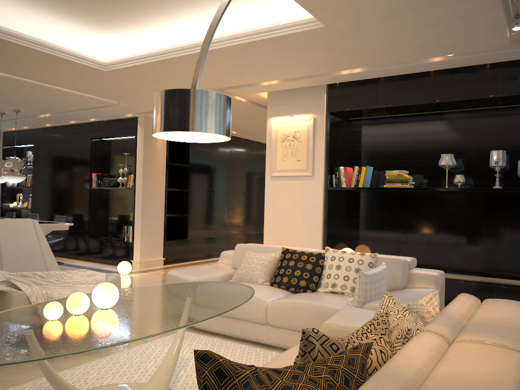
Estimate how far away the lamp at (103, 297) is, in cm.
250.4
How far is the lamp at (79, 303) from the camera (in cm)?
235.8
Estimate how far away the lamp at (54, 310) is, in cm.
224.1
